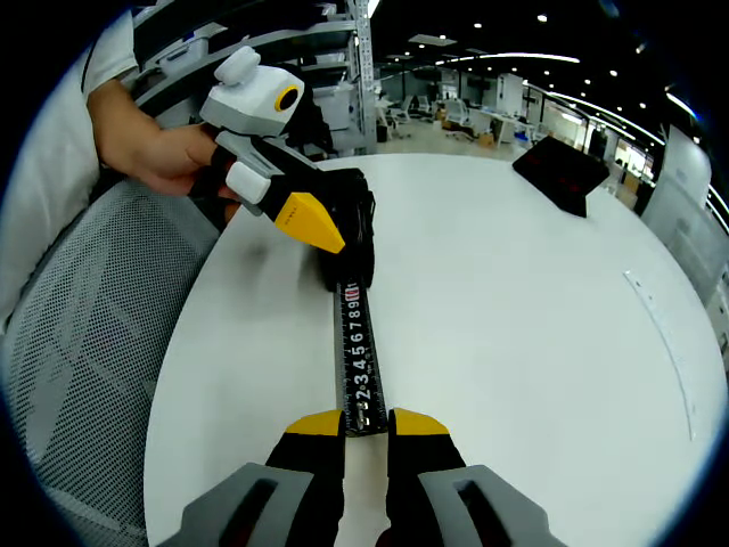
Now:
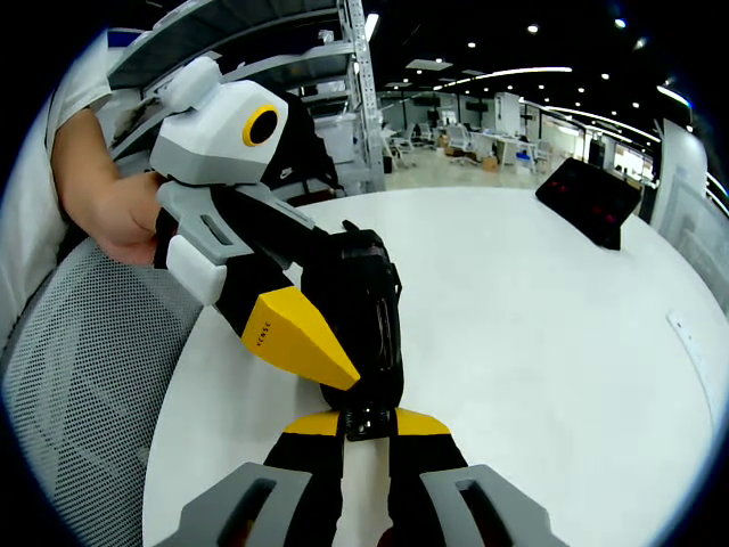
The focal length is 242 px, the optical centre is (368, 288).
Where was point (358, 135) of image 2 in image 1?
[354, 104]
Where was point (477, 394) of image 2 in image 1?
[434, 290]
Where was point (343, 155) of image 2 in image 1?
[339, 122]
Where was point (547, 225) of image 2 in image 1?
[517, 189]
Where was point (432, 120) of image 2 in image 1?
[431, 93]
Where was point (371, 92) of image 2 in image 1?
[369, 66]
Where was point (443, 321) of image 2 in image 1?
[411, 243]
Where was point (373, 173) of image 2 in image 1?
[366, 141]
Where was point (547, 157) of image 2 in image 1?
hidden
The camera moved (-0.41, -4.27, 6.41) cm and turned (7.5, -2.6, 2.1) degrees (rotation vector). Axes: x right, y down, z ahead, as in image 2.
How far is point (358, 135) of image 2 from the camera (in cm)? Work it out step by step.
Match in image 1: (354, 104)
Lens distortion: too large to triangulate
Depth ≈ 95.9 cm
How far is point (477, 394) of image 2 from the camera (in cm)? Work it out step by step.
Match in image 1: (434, 290)
Lens distortion: too large to triangulate
Depth ≈ 13.2 cm
